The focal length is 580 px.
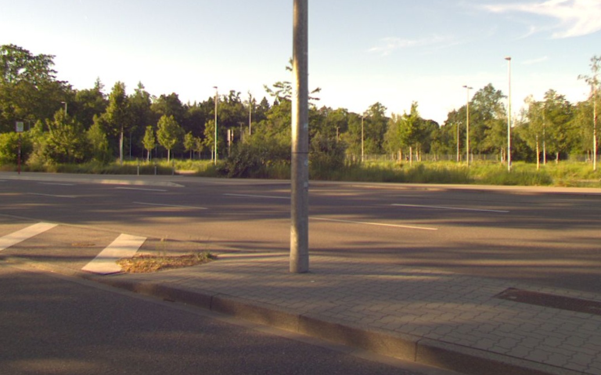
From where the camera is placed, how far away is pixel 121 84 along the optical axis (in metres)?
39.1

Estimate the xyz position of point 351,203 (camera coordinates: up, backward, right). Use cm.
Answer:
(-40, -1632, 137)

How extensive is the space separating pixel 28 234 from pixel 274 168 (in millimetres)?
20261

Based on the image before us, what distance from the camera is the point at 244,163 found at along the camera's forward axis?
31198 millimetres

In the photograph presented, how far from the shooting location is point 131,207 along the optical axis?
50.4 ft

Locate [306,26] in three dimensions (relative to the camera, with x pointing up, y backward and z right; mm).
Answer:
(1697, -6194, 62)

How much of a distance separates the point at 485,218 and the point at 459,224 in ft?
4.40

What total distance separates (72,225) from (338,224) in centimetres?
525

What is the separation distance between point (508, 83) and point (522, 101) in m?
14.1

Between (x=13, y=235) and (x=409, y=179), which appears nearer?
(x=13, y=235)

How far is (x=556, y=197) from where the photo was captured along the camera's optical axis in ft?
59.0

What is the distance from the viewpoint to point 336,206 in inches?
593

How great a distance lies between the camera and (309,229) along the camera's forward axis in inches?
422

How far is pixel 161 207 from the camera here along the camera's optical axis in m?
14.9

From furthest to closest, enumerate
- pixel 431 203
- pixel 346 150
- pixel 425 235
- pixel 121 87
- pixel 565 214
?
1. pixel 121 87
2. pixel 346 150
3. pixel 431 203
4. pixel 565 214
5. pixel 425 235

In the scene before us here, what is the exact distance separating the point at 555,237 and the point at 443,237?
1.71 m

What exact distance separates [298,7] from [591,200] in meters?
13.5

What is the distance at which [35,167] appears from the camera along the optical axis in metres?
42.5

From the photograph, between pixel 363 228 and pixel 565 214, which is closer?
pixel 363 228

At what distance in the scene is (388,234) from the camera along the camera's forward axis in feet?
33.4

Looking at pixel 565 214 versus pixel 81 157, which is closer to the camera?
pixel 565 214

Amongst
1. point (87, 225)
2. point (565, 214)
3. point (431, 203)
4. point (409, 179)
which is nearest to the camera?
point (87, 225)

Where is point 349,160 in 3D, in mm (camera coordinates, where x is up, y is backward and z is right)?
(1397, -30171, 2516)
